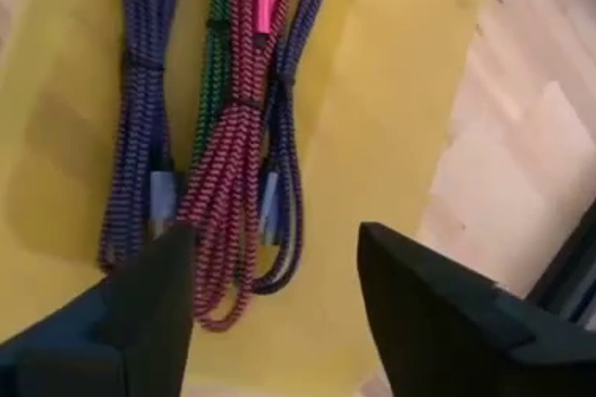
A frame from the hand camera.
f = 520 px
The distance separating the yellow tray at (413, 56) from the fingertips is 15.7 cm.
